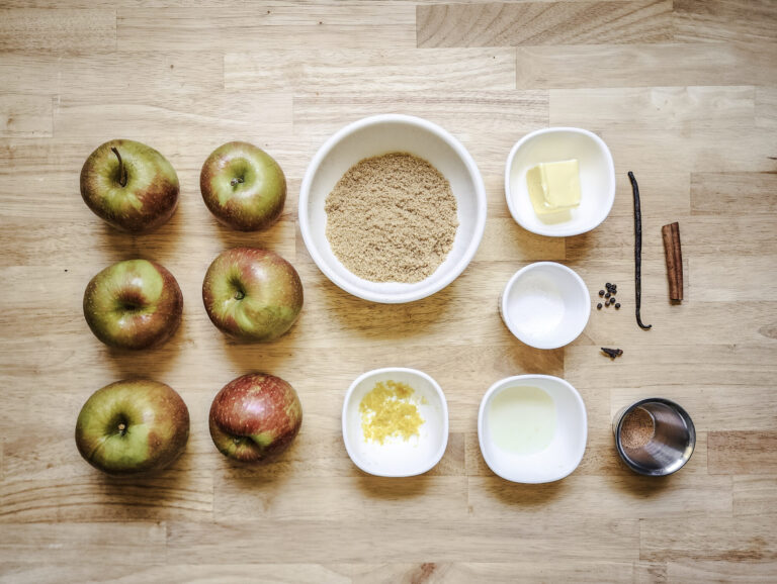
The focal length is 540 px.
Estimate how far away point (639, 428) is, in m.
0.468
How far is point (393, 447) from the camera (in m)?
0.455
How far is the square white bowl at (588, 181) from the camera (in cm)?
45.9
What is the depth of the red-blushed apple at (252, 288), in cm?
41.5
